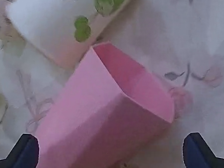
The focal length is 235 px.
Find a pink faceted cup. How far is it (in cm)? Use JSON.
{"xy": [101, 123], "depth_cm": 11.9}
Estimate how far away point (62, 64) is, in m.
0.15
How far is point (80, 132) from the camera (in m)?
0.13
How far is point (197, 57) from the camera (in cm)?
14.7
